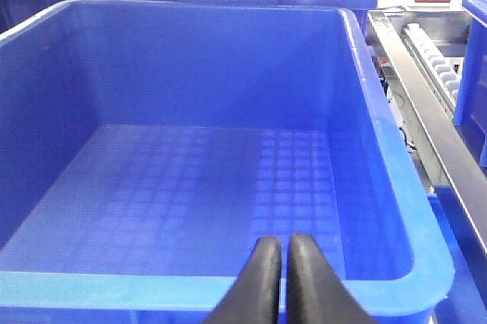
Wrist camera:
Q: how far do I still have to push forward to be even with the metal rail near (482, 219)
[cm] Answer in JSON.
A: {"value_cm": 22.6}
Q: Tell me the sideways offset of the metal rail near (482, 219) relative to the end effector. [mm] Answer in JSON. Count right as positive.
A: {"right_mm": 162}
